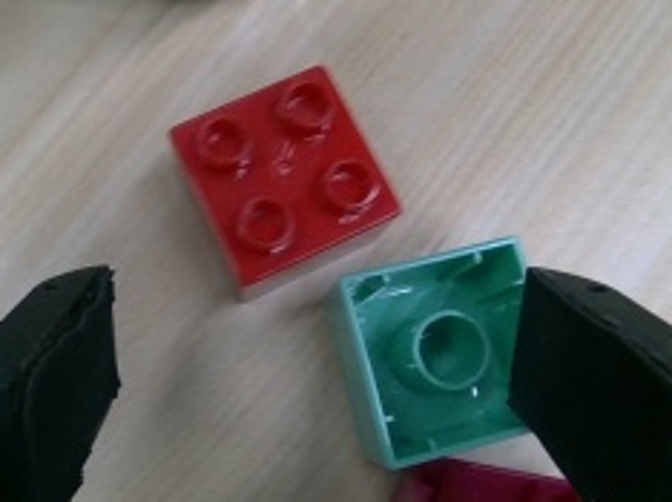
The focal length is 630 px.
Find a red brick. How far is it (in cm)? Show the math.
Pixel: (285, 176)
Edges: (245, 98), (323, 254)
Apparent size = sqrt((323 - 245)**2 + (254 - 98)**2) = 174 px
Physical size ~ 3.2 cm
Distance = focal length * physical size / apparent size = 630 * 3.2 / 174 = 11.6 cm
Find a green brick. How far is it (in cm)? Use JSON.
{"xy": [435, 354], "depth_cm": 10.1}
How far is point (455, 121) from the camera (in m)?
0.135
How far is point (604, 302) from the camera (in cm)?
8.1
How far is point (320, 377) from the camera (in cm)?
12.3
